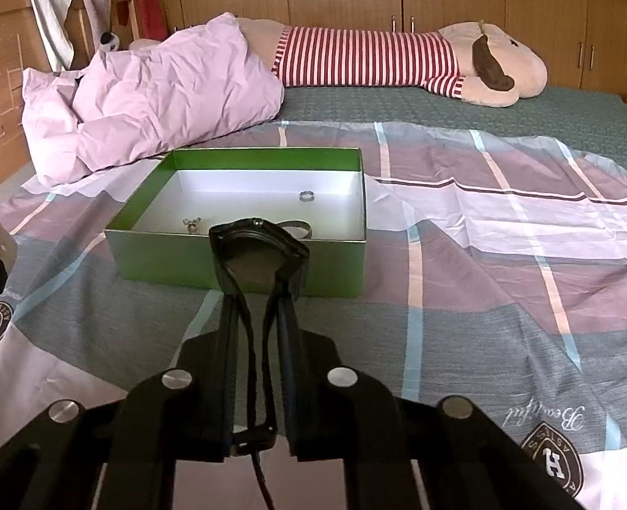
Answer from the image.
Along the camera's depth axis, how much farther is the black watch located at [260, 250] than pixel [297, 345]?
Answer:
4.4 cm
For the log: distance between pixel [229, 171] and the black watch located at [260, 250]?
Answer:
41.7 cm
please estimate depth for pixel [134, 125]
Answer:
59.8 cm
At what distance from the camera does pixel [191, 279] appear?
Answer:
38.5 cm
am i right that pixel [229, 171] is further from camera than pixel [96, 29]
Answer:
nope
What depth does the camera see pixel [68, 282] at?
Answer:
38.8 cm
